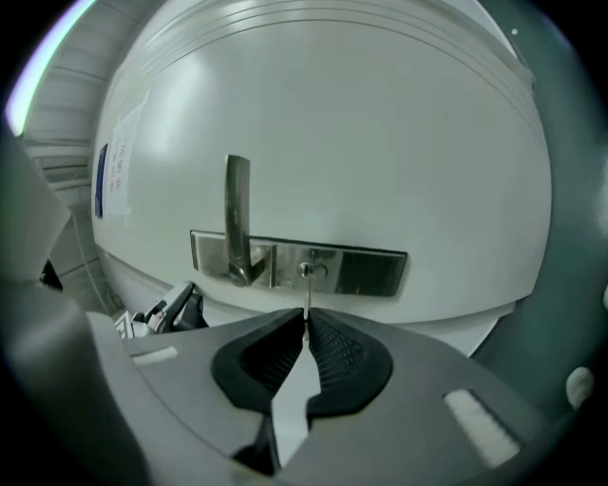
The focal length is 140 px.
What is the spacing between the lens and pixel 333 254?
0.172 m

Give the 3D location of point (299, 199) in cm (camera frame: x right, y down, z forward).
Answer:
(-0.7, -4.8, 16.6)

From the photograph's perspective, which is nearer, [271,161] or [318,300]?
[271,161]

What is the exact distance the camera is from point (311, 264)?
0.179 m

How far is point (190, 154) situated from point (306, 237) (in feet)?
0.738

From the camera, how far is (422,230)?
157 millimetres

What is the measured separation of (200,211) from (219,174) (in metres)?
0.065

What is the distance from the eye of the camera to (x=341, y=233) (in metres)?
0.169

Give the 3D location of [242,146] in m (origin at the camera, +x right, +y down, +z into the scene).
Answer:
(-0.082, -0.122, 0.160)

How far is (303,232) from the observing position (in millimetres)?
174

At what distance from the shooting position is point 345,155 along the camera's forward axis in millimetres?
147

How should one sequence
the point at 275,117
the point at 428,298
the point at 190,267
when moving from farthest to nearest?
the point at 190,267
the point at 428,298
the point at 275,117

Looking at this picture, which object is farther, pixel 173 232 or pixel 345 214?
pixel 173 232

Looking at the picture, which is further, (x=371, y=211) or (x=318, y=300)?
(x=318, y=300)

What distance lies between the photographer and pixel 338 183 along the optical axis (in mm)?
156

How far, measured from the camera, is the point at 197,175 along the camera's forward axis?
6.94 inches

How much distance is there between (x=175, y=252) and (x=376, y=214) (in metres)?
0.335

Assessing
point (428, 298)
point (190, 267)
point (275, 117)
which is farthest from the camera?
point (190, 267)

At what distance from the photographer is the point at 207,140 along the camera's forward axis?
0.163 meters

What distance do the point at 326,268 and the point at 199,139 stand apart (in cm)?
26.7

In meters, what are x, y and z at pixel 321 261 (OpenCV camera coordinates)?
(0.020, 0.027, 0.176)

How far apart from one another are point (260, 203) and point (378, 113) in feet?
0.602

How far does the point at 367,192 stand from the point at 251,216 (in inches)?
5.70
